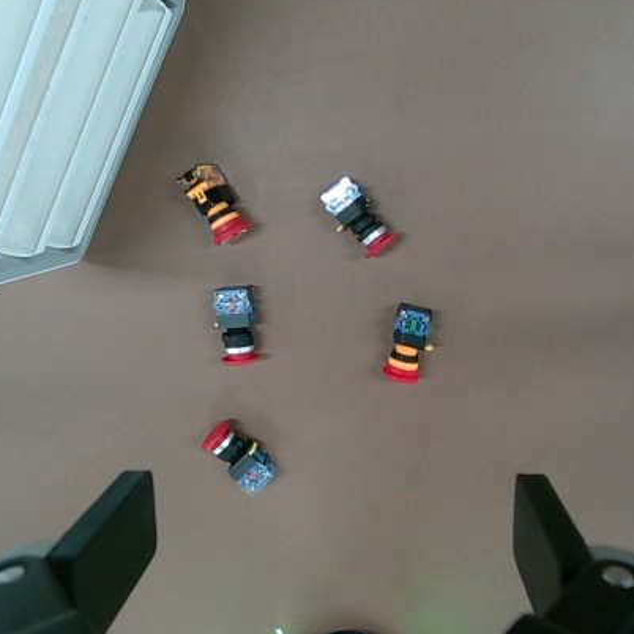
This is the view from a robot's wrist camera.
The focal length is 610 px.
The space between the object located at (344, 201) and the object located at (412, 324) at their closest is 0.055 meters.
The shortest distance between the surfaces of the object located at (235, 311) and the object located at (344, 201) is 0.106 meters.
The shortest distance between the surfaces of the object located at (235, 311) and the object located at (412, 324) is 0.130 meters.
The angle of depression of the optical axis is 75 deg.
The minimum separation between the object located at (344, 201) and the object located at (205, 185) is 0.078 meters.
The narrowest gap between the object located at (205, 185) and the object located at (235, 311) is 0.045 meters.
